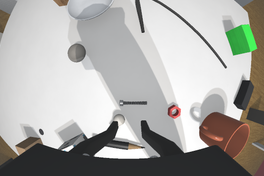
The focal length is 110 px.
In the wrist cam view, is the bowl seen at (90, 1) up or down from where the gripper points, and by how much?
Answer: 25.3 centimetres up.
does the gripper need to shift right to line up with the bowl
Reply YES or NO.
Answer: NO.
What does the arm have to do, in the gripper's frame, to bring its fingertips to the ball?
Answer: 10.6 centimetres to the left, 10.4 centimetres up and 6.8 centimetres forward.
How far must the arm move sideways so the gripper is aligned with the marker?
Answer: 2.1 centimetres to the left.
Please tell me how far I should go up or down in the gripper frame to center on the mug.
Answer: 4.7 centimetres down.
